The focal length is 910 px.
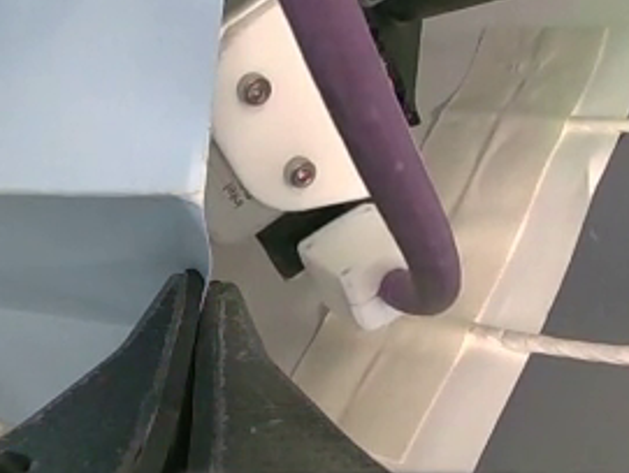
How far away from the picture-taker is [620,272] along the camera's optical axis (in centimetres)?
55.5

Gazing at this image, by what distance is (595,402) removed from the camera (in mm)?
524

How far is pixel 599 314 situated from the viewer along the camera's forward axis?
1.774ft

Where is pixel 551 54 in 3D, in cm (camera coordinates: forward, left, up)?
(26.9, -6.9, 5.3)

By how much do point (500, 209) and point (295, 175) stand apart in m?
0.10

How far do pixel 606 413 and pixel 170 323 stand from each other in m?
0.45

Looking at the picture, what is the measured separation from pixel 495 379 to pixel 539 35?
10.9 cm

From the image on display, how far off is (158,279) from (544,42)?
0.532 feet

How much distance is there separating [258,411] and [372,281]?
0.08m

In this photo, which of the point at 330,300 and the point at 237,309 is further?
the point at 330,300

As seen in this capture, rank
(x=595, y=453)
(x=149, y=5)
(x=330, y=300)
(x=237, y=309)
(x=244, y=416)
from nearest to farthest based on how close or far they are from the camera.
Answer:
(x=244, y=416) < (x=237, y=309) < (x=149, y=5) < (x=330, y=300) < (x=595, y=453)

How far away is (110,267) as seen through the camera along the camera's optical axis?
16.3 centimetres

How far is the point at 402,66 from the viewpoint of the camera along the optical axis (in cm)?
23.2

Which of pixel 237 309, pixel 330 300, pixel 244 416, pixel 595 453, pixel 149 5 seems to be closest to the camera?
pixel 244 416

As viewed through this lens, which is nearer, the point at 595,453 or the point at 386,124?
the point at 386,124

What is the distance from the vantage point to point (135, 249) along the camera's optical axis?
15.4 cm

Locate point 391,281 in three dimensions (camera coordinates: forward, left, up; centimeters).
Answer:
(15.9, -1.3, -0.8)

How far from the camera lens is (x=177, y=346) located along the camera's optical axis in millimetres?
110

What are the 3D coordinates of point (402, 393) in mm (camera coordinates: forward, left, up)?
(226, -21, -38)

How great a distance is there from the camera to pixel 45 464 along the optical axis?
74 mm

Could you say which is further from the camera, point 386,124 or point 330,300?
point 330,300

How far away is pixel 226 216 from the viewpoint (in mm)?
167

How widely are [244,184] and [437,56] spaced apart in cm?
13.6
